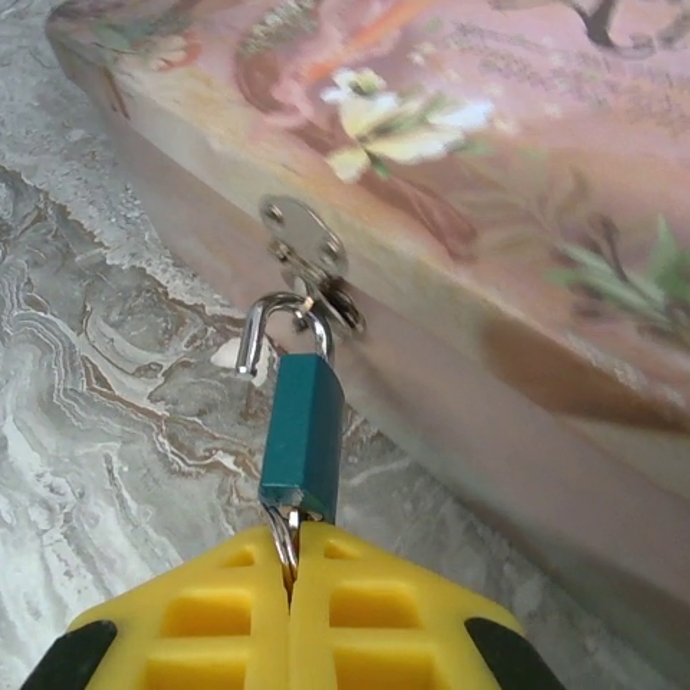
For alignment with the pink box @ (511, 173), the direction of travel is right.
The metal hasp @ (306, 247) sits 2.3 inches from the gripper's fingertips.
Distance from the claw tips to the teal padlock @ (304, 427) is estimated at 0.9 inches.
From the fingertips, the distance to the key @ (282, 523) comes to 0.5 inches.
Looking through the wrist camera, the vertical separation between the gripper's forward line and the pink box @ (511, 173) is 2.3 inches up.
